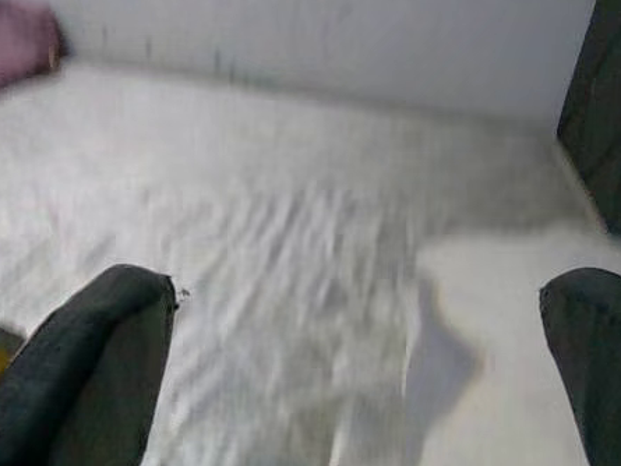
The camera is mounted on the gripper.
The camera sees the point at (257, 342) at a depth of 0.62 m.
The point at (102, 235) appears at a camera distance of 0.78 m.
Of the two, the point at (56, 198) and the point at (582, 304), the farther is the point at (56, 198).
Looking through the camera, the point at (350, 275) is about 0.75 m away.
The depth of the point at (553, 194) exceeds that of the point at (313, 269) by 0.25 m.
